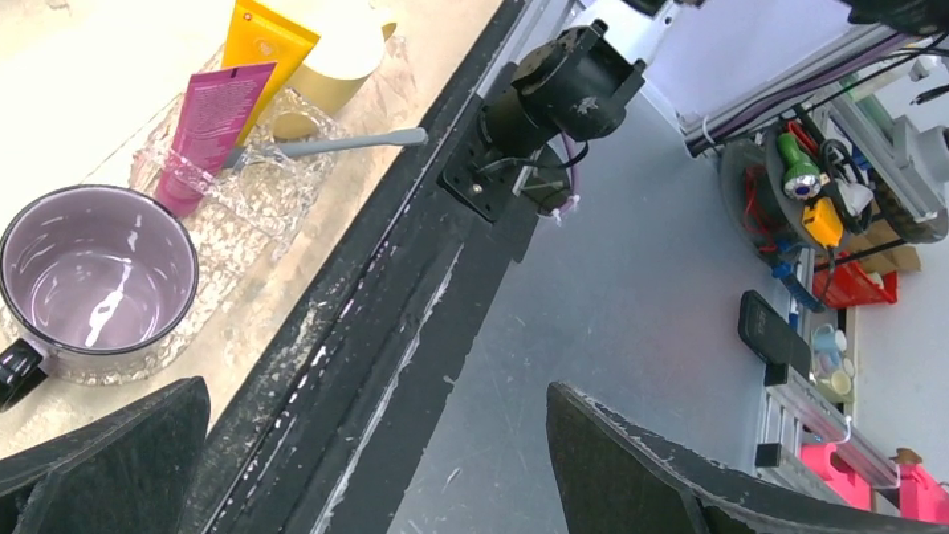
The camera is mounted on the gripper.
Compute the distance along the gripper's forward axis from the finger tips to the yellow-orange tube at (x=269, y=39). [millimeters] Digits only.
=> 226
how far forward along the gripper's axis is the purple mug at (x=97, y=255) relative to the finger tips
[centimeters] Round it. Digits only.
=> 17
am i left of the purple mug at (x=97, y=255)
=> nope
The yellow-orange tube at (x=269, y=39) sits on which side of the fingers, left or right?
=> left
